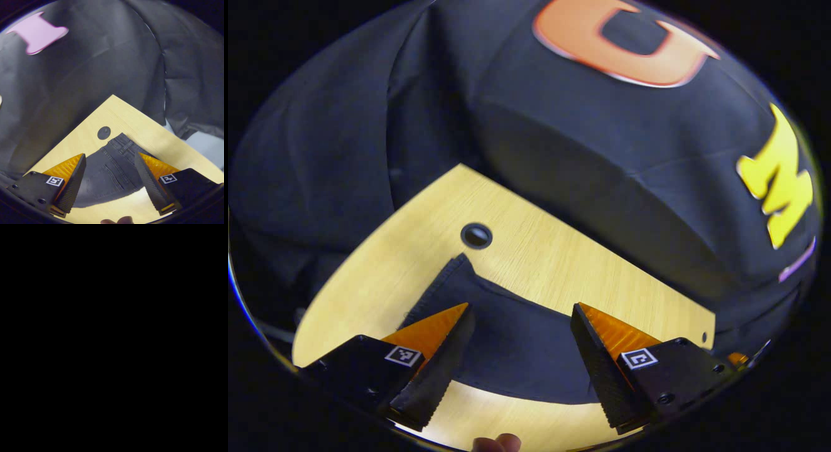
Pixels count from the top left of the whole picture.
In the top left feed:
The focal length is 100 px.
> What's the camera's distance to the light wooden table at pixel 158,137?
23.0cm
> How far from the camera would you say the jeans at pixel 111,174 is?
20.9cm
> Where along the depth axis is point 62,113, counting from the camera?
40.0cm
